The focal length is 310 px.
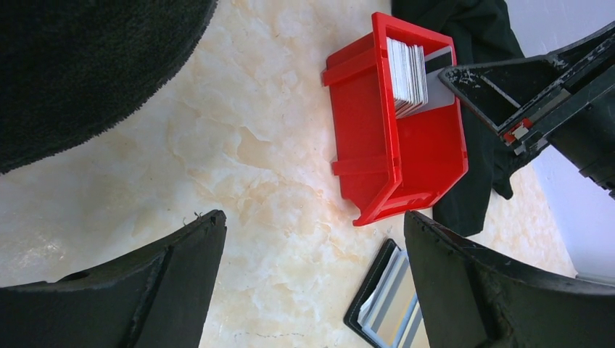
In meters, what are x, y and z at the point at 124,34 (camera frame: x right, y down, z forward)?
(-0.044, -0.033, 0.073)

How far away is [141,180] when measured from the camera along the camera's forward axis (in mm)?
212

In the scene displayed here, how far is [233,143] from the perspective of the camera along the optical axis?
10.01 inches

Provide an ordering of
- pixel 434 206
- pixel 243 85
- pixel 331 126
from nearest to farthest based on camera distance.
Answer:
pixel 243 85 < pixel 331 126 < pixel 434 206

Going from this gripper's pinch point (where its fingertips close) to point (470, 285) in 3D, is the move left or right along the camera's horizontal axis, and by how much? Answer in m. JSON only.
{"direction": "right", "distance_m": 0.042}

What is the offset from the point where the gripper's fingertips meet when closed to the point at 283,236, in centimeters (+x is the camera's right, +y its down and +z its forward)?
(-2.5, 3.6, 12.9)

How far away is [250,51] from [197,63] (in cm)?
4.9

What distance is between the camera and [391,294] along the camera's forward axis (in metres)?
0.335

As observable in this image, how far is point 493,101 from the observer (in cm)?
25.9

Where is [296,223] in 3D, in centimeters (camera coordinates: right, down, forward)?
(-1.4, 4.5, 28.7)

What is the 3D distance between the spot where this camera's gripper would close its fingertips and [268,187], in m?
0.128

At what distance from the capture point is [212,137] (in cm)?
24.3

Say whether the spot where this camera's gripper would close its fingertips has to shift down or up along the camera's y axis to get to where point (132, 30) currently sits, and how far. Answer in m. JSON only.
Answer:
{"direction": "up", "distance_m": 0.054}

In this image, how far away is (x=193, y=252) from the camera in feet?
0.349

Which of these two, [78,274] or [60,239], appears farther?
[60,239]

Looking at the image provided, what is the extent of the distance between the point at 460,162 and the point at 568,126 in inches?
4.26

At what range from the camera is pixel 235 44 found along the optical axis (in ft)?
0.851

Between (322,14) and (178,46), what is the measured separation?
0.253m

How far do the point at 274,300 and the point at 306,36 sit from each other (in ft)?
0.812

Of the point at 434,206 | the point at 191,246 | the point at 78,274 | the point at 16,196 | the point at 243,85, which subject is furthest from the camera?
the point at 434,206

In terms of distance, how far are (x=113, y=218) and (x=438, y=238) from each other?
19.7 cm

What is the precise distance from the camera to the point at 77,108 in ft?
0.273

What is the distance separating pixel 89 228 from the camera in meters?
0.194

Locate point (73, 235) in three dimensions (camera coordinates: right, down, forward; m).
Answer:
(-0.146, 0.037, 0.189)

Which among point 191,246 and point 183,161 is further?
point 183,161

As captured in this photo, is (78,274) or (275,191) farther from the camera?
(275,191)

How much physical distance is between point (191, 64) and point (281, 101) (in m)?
0.081
